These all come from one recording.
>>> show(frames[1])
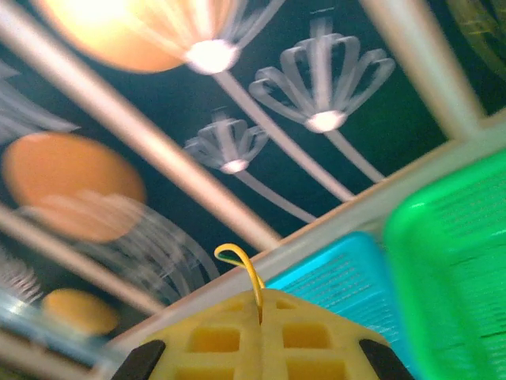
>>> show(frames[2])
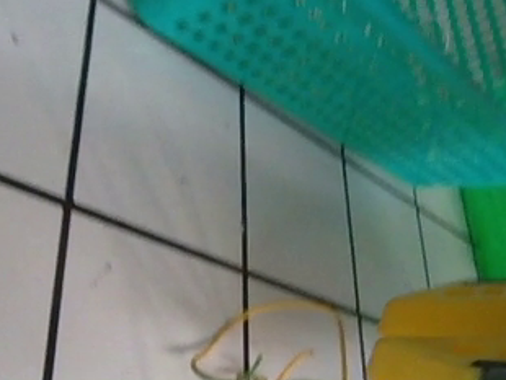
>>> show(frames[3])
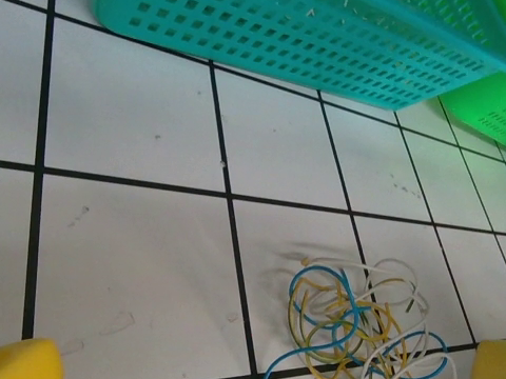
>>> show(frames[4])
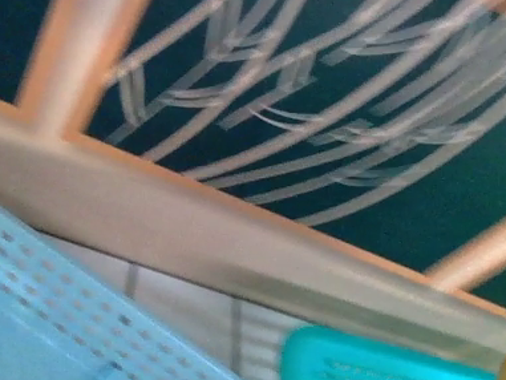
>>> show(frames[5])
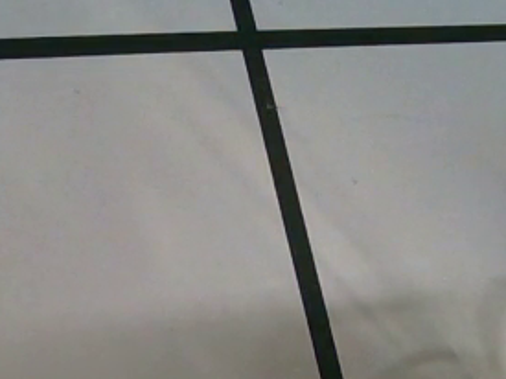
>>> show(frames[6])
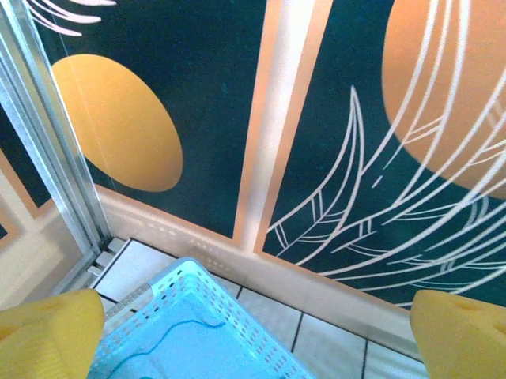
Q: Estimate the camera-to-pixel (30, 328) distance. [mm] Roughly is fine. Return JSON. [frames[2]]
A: {"estimate_mm": 202}
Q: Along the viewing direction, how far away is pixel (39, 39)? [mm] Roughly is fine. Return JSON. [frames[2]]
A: {"estimate_mm": 240}
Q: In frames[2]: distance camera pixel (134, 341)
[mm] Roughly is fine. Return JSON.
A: {"estimate_mm": 235}
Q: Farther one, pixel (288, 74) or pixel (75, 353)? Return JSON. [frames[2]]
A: {"estimate": "pixel (288, 74)"}
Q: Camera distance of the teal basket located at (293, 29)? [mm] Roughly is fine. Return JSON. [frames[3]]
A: {"estimate_mm": 255}
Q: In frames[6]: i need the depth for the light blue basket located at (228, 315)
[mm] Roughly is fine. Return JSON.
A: {"estimate_mm": 418}
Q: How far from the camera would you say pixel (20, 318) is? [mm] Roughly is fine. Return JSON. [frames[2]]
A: {"estimate_mm": 200}
